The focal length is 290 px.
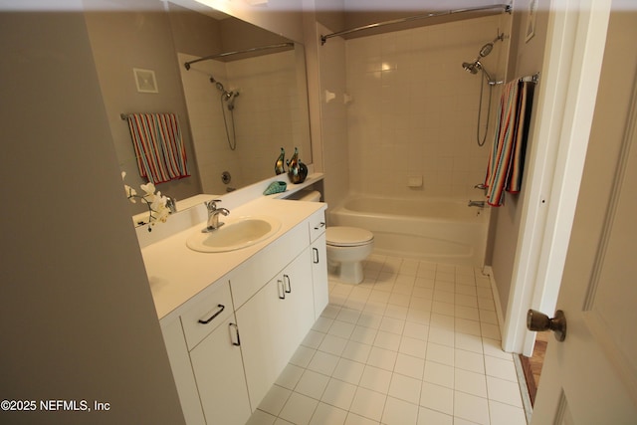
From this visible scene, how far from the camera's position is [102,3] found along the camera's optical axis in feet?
3.83

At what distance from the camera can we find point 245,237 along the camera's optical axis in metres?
1.65

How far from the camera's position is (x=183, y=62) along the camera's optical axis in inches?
60.5

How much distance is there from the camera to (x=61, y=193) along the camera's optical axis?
1.38ft

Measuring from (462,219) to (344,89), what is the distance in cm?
180

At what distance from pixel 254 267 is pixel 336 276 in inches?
57.5

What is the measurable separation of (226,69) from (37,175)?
5.47 feet

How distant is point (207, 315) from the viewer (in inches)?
39.4

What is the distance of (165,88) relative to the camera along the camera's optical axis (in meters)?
1.44

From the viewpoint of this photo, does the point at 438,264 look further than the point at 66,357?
Yes

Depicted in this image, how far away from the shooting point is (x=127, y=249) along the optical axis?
0.52 m

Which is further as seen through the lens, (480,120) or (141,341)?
(480,120)

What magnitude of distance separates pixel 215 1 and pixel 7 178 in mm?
1689

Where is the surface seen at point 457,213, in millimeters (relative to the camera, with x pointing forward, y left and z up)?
(3035, -1444, -10)

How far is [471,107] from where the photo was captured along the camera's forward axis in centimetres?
281

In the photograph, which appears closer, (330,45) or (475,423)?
(475,423)

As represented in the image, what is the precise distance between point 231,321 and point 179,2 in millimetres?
1570

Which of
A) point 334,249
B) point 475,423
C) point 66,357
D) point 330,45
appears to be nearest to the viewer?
point 66,357

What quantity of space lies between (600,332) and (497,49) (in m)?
2.93

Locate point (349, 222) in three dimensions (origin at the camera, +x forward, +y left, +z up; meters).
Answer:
(2.96, -0.32, -0.10)

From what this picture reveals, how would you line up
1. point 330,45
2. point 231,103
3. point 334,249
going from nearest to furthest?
point 231,103, point 334,249, point 330,45

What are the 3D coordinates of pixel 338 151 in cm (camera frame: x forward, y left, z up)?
(313, -22, 65)

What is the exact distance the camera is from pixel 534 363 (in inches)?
62.9
